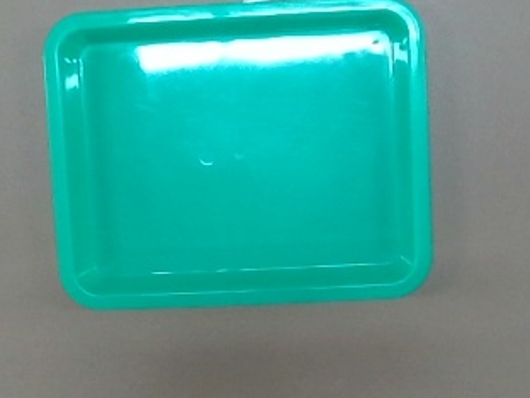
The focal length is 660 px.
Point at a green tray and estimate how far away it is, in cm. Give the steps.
Position in the image: (240, 155)
Opposite edges: (52, 164), (427, 143)
Apparent size = √((427 - 52)² + (164 - 143)²) = 376 px
Actual size ≈ 32.9 cm
Depth = focal length · actual size / apparent size = 660 · 32.9 / 376 = 57.8 cm
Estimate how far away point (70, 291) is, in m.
0.59
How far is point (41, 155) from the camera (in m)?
0.61
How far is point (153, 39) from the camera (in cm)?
59.8
